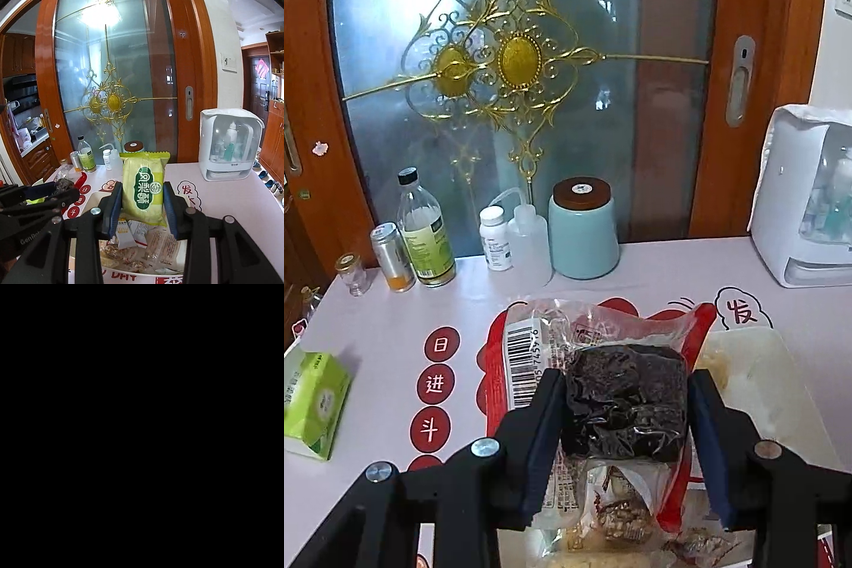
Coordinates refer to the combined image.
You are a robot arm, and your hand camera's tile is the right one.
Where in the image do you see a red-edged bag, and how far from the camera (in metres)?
[564, 330], 0.136 metres

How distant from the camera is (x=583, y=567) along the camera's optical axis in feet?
0.718

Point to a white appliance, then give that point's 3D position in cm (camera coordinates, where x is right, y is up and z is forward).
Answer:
(832, 199), at (38.7, 12.9, 42.9)

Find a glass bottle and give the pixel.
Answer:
(425, 235)

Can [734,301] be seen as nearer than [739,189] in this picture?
Yes

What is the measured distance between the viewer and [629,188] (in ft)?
2.096

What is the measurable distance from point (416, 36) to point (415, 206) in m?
0.268

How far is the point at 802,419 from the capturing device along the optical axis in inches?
11.78

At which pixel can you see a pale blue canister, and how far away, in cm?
[584,229], 52.2 cm

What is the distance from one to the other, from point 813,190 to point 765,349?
23.6cm

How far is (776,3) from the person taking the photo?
371 millimetres

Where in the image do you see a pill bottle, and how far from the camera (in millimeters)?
(496, 238), 567 millimeters

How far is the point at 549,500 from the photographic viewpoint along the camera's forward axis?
4.32 inches

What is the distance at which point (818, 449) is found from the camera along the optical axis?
26.6cm

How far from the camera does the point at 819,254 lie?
1.502 feet

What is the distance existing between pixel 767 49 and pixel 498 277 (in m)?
0.579

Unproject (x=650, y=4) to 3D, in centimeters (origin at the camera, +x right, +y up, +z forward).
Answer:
(10.5, 41.6, 41.8)

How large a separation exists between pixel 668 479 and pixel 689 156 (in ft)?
1.947

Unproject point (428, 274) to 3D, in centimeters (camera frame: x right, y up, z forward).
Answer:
(-22.9, 1.5, 57.2)

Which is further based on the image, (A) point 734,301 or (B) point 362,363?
(A) point 734,301

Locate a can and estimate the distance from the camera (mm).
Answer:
(392, 256), 548 mm

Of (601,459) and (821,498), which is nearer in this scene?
(821,498)

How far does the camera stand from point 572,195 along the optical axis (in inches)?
20.54
